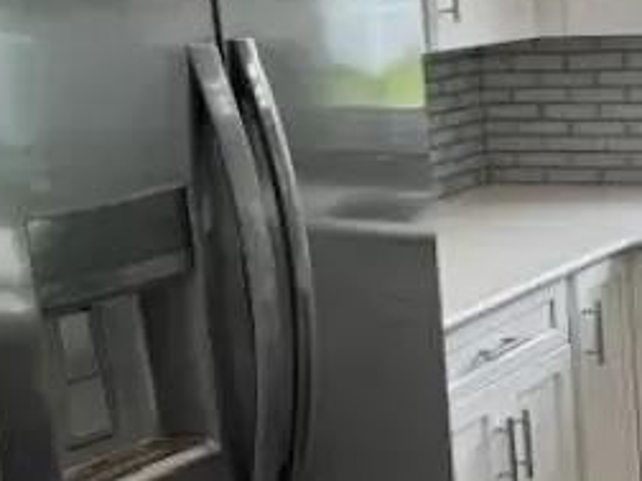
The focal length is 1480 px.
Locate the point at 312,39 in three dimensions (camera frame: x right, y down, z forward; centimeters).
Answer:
(-1, -31, 228)

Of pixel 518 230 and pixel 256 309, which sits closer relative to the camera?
pixel 256 309

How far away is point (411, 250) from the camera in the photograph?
8.12 feet

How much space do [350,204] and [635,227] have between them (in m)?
1.30

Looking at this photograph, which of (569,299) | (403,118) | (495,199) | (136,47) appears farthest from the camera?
(495,199)

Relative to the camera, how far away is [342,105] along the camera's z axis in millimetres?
2341

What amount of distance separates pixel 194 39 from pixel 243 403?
53cm

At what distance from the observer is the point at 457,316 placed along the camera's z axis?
2697 mm

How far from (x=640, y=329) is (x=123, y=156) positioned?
179 centimetres

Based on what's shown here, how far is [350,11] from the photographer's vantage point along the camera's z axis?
2.35 metres

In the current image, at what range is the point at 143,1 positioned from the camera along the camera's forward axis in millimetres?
2010

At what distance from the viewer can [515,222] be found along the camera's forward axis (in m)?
3.63

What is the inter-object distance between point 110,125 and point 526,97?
2396 millimetres

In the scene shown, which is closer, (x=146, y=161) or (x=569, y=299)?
(x=146, y=161)

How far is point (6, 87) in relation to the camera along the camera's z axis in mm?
1837

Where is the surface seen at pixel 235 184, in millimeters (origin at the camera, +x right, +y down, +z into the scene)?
(-116, -78, 2090)

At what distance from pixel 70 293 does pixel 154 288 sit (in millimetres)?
163

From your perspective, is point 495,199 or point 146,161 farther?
point 495,199

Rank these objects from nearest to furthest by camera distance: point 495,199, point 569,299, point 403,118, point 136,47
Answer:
point 136,47 < point 403,118 < point 569,299 < point 495,199

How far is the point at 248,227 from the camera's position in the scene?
6.94ft

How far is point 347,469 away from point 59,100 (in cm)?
82

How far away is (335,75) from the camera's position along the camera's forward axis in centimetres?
232

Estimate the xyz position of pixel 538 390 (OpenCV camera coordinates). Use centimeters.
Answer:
(46, 32, 306)
